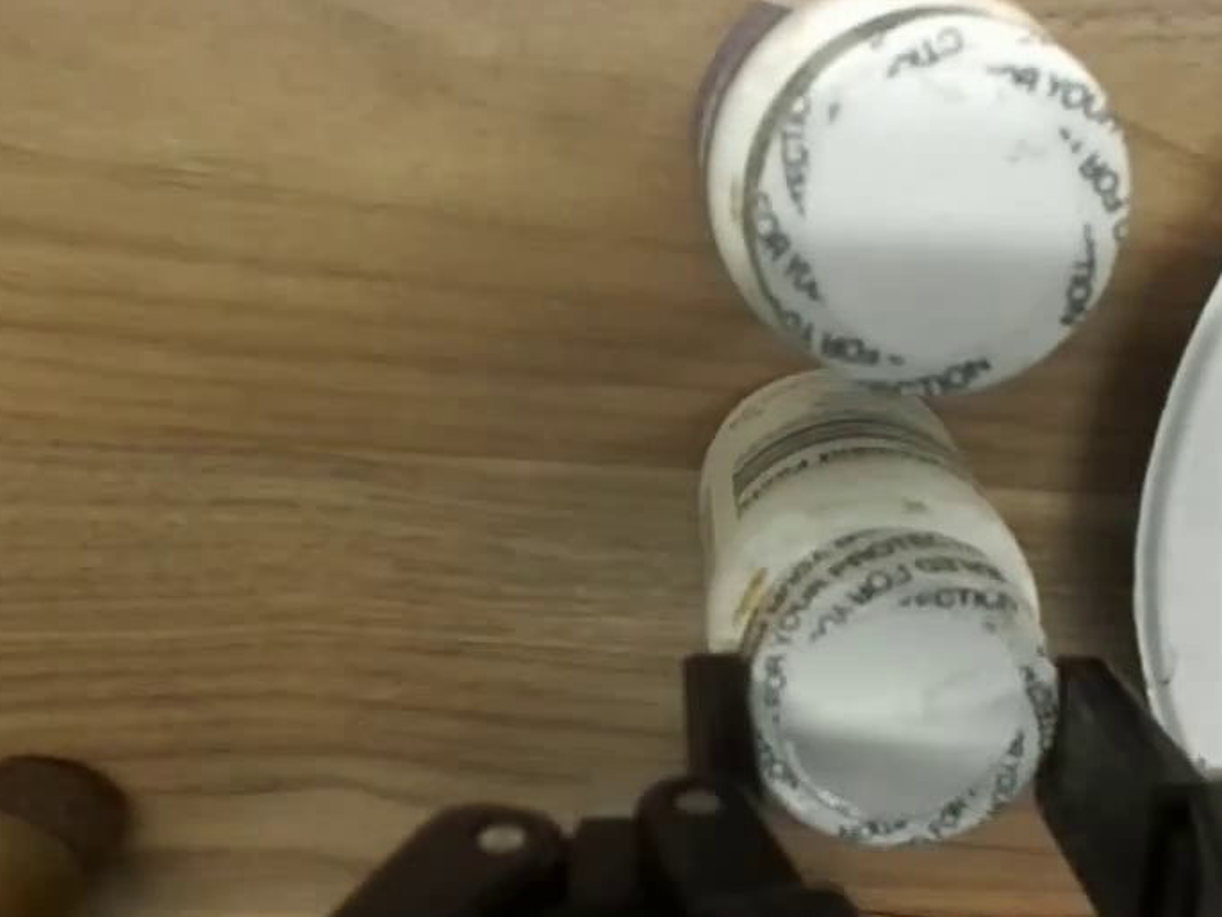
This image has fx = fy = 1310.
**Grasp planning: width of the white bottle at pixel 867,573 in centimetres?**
3.8 cm

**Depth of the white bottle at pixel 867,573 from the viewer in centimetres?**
15.9 cm

